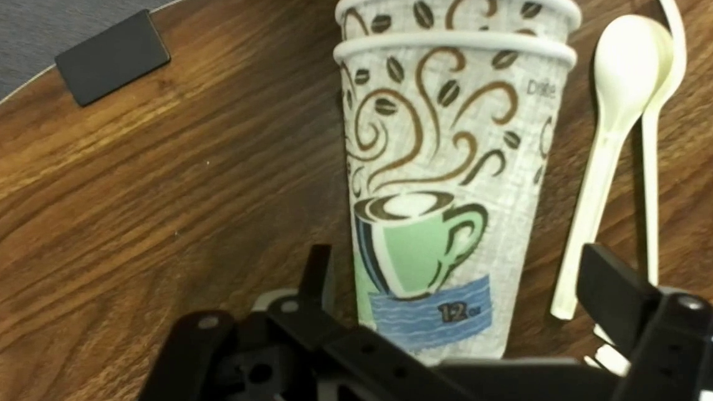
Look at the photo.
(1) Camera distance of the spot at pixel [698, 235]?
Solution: around 0.210 m
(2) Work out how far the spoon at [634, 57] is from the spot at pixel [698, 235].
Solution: around 0.089 m
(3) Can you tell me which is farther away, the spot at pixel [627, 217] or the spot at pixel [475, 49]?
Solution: the spot at pixel [627, 217]
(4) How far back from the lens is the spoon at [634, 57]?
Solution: around 0.204 m
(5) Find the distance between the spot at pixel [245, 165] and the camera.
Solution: around 0.224 m
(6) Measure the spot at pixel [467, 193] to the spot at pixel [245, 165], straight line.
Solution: around 0.121 m
